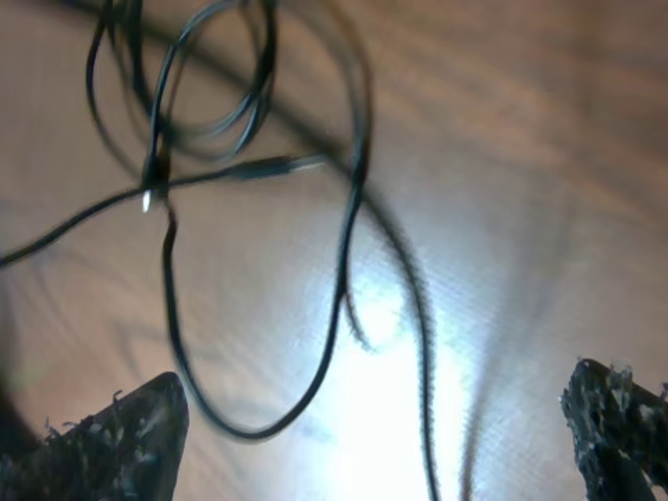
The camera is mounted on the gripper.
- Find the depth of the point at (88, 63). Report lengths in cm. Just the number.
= 32.4
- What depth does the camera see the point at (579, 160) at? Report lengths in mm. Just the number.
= 183
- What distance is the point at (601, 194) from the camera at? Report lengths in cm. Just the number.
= 18.0
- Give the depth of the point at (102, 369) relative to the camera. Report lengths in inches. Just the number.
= 14.1
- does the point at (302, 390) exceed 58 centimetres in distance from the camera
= no
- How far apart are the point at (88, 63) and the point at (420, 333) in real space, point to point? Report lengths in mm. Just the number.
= 292
